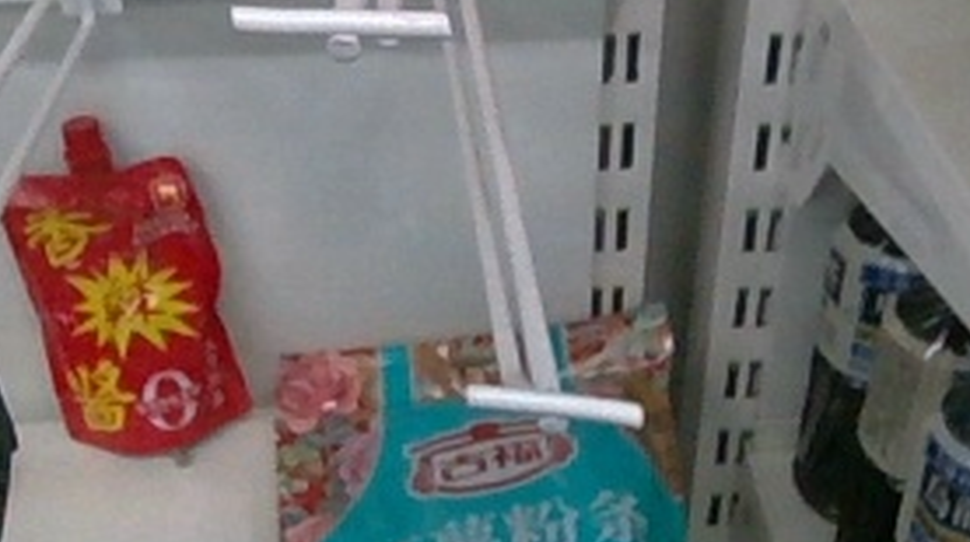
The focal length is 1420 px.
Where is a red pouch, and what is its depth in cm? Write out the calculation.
Location: (113, 243)
Edges: (38, 310), (216, 256)
Size in pixels = sqrt((216 - 38)**2 + (310 - 256)**2) = 186 px
True size ~ 8.9 cm
Depth = focal length * true size / size in pixels = 1420 * 8.9 / 186 = 67.9 cm
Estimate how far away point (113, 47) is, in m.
0.620
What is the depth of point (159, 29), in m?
0.617
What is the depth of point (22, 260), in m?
0.659
